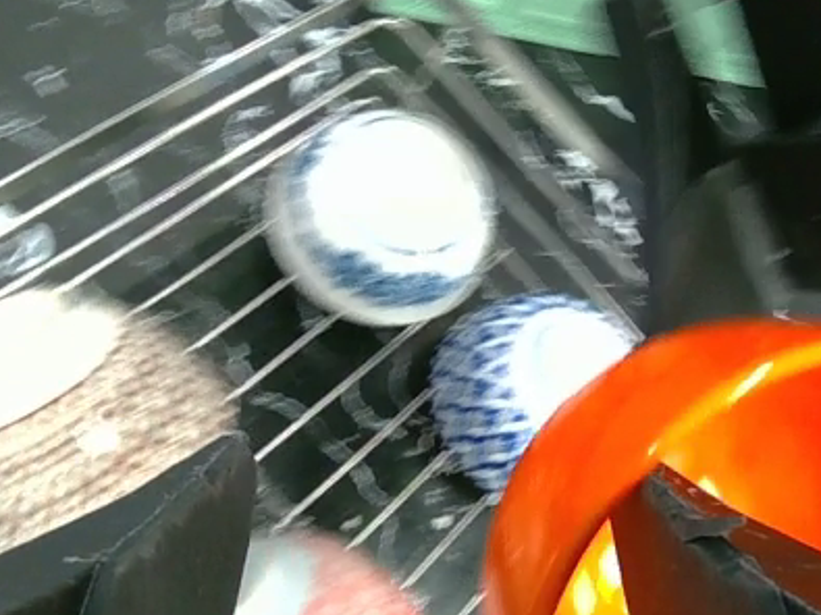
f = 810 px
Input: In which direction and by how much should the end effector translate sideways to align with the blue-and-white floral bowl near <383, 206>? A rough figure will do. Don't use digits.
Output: Three centimetres to the left
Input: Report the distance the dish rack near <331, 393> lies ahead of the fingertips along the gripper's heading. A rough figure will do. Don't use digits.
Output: Eighteen centimetres
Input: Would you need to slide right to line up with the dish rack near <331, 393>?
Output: No
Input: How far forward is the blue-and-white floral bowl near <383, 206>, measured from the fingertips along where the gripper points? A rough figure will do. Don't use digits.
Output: Twenty-two centimetres
